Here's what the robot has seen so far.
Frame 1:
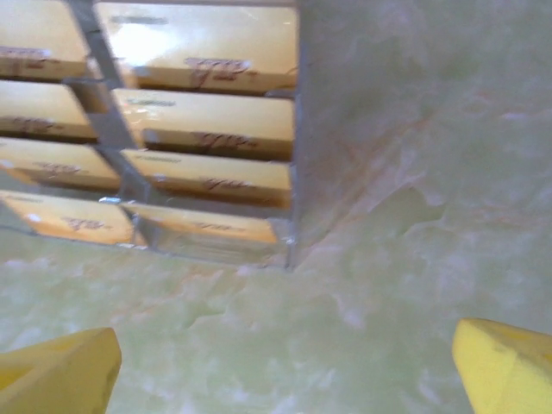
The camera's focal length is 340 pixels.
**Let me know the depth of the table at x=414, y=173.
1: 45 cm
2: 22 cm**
2

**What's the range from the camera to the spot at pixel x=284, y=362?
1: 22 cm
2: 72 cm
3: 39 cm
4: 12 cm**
1

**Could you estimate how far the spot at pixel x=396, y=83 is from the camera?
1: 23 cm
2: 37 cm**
1

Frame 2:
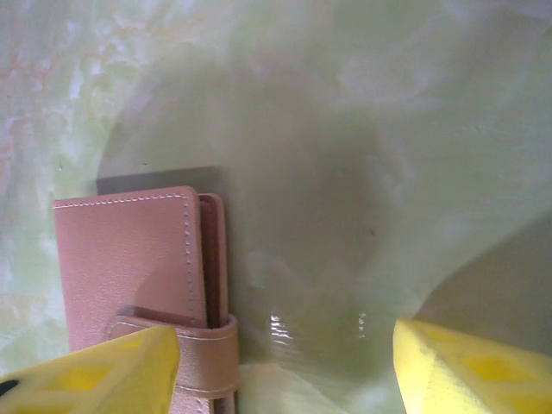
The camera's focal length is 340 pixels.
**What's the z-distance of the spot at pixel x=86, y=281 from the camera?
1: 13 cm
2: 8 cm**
1

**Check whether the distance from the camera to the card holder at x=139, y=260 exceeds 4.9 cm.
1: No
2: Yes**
2

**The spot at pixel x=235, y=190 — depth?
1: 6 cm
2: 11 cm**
2

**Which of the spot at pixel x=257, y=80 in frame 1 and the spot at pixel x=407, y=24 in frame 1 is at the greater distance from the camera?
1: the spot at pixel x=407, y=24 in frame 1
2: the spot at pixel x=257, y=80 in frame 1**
1

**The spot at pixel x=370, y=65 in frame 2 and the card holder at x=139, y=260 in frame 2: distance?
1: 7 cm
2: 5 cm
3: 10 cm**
3

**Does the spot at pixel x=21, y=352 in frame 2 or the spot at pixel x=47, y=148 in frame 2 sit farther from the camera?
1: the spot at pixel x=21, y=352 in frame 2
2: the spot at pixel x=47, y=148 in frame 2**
1

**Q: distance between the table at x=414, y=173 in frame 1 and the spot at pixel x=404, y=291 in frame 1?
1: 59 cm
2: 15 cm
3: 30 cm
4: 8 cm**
4

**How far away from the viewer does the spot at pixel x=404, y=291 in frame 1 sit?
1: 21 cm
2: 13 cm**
1

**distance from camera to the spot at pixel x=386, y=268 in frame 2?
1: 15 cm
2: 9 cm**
2

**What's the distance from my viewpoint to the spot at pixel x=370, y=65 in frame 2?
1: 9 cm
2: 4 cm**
1

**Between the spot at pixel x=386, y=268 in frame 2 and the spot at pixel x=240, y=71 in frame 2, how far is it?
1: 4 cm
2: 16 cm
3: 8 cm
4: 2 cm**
3

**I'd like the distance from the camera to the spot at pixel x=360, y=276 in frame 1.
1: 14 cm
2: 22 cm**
2

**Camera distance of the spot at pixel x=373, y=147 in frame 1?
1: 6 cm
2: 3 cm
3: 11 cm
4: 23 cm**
4

